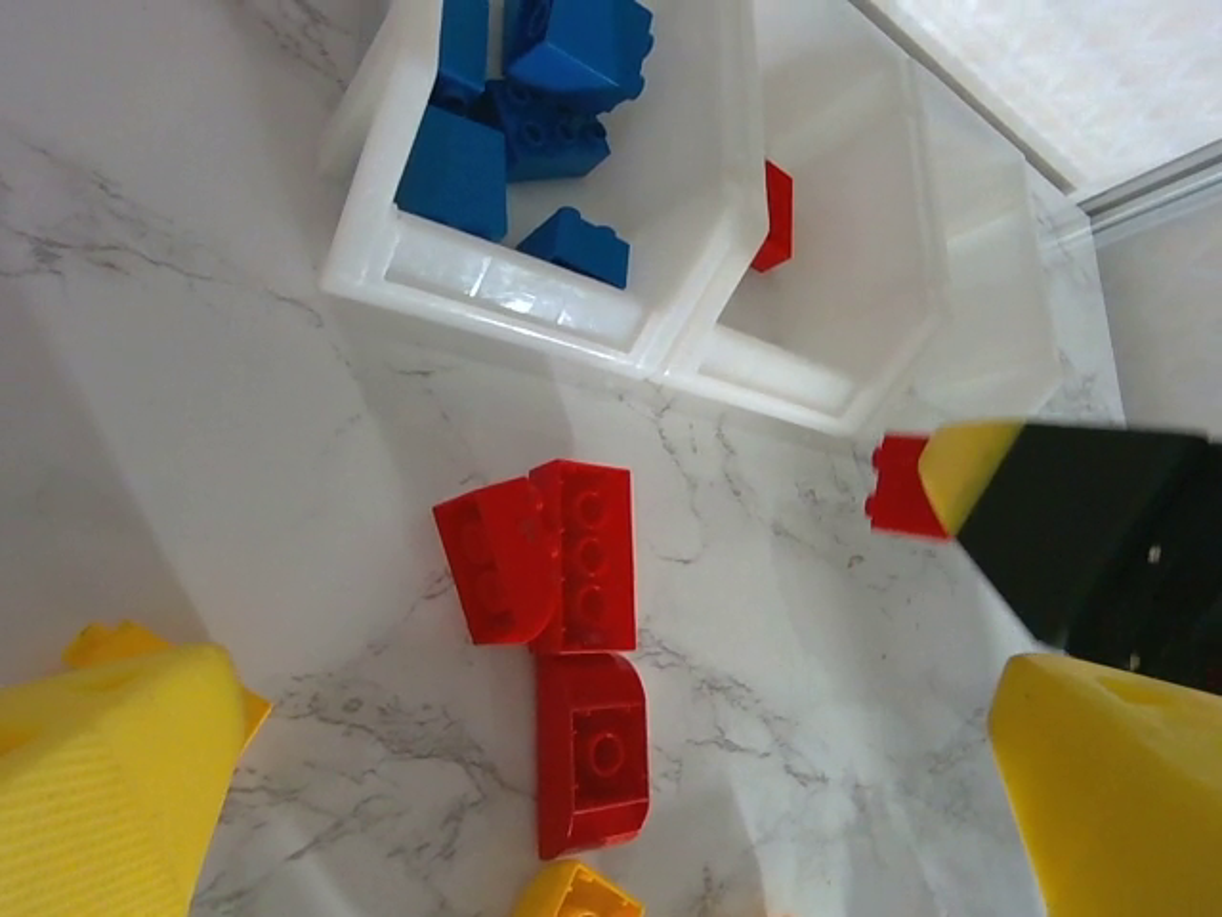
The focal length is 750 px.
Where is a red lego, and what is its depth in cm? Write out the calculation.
Location: (592, 734)
Edges: (591, 654), (593, 847)
Size in the image = √((593 - 591)² + (847 - 654)²) = 193 px
Physical size ≈ 5.9 cm
Distance = focal length · physical size / size in the image = 750 · 5.9 / 193 = 22.9 cm
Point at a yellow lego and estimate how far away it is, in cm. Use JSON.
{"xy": [566, 889], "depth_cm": 21.9}
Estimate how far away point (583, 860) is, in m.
0.250
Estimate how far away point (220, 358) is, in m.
0.215
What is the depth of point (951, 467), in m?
0.203
